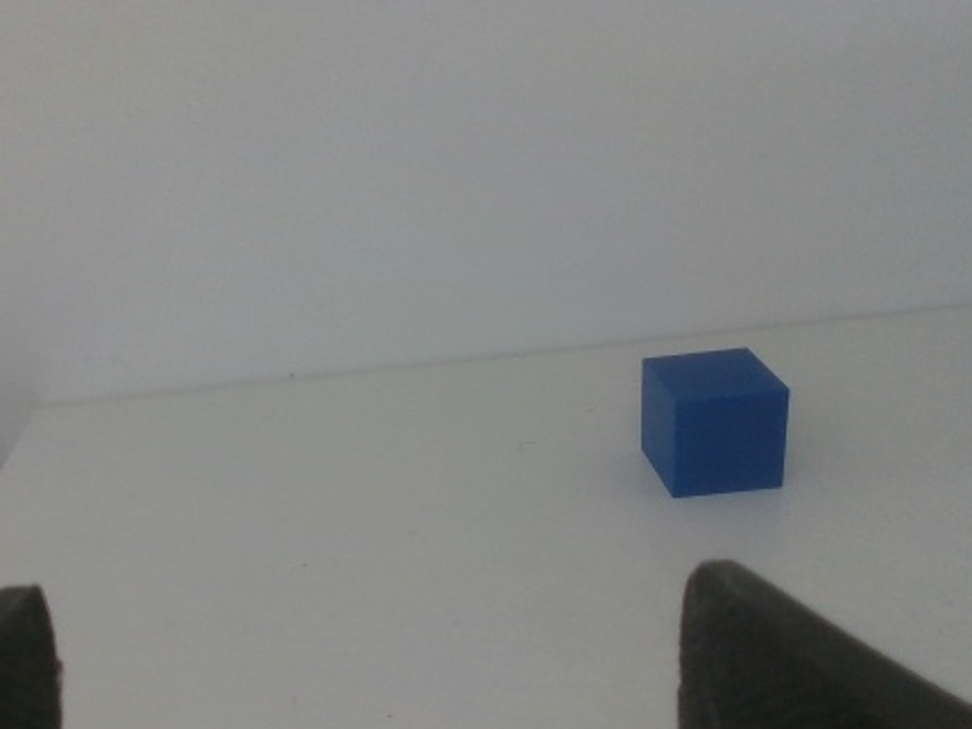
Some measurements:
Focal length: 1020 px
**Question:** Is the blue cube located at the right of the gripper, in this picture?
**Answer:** Yes.

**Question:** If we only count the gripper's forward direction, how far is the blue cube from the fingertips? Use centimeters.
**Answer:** 32.5 cm ahead.

